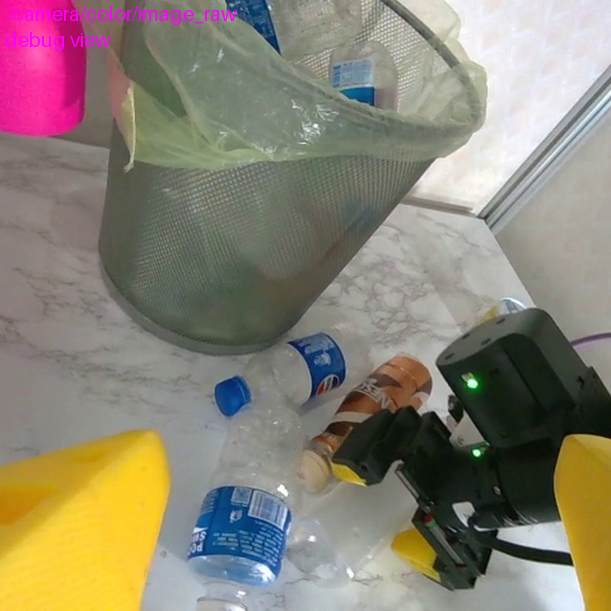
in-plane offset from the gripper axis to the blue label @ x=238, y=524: left by 8.0 cm, then down by 21.0 cm
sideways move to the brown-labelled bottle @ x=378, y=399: right by 1.3 cm
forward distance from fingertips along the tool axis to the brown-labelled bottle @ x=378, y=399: 28.3 cm
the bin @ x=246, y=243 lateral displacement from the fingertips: left by 8.4 cm
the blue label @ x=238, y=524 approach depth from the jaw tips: 13.9 cm
